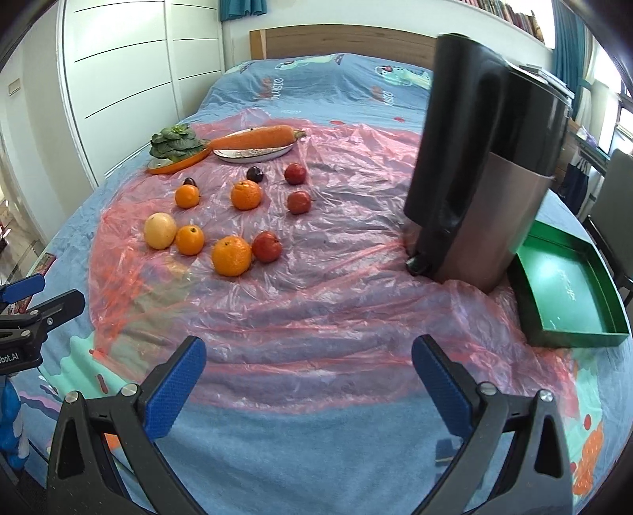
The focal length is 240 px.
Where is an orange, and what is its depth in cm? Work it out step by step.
Location: (232, 252)
Opposite edges: (231, 236), (231, 276)
Span in pixels = 276 - 236 = 40 px
Real span ≈ 4.3 cm
Distance = focal length * real span / span in pixels = 240 * 4.3 / 40 = 25.8 cm
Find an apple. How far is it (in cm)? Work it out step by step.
Location: (267, 249)
Opposite edges: (258, 235), (275, 260)
Span in pixels = sqrt((275 - 258)^2 + (260 - 235)^2) = 30 px
Real span ≈ 3.3 cm
Distance = focal length * real span / span in pixels = 240 * 3.3 / 30 = 26.4 cm
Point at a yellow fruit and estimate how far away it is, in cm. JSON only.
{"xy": [159, 231], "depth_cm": 27.8}
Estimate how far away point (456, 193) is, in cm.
17.4
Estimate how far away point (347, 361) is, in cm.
18.6
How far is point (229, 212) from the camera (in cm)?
32.4
